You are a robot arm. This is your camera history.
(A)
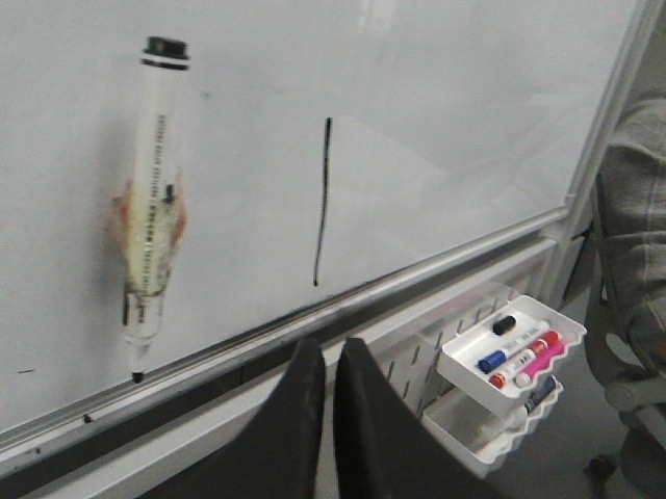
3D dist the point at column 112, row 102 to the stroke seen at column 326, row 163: 12 cm.
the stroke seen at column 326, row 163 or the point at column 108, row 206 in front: The point at column 108, row 206.
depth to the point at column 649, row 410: 76 cm.
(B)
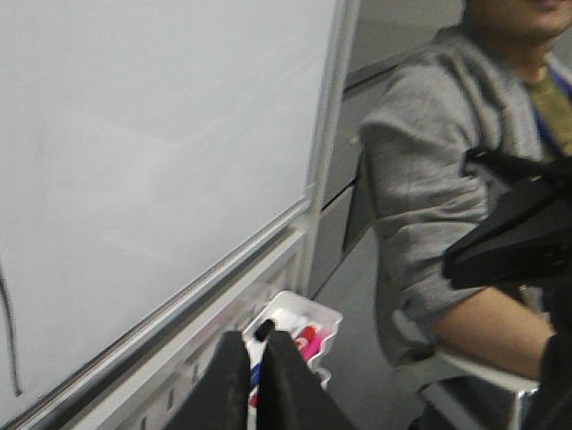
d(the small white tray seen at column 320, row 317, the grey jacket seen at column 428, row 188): 21 cm.
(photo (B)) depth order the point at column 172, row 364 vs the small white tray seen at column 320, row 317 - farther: The small white tray seen at column 320, row 317.
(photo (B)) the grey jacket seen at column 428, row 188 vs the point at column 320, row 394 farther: The grey jacket seen at column 428, row 188.
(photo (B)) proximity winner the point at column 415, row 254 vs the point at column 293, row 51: The point at column 293, row 51.
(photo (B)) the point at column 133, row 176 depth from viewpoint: 34 cm.
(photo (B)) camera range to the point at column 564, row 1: 78 cm.
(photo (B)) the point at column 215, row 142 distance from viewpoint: 43 cm.
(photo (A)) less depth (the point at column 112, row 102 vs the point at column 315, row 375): The point at column 315, row 375.
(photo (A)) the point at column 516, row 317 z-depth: 63 cm.
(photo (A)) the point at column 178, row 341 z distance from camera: 25 cm.
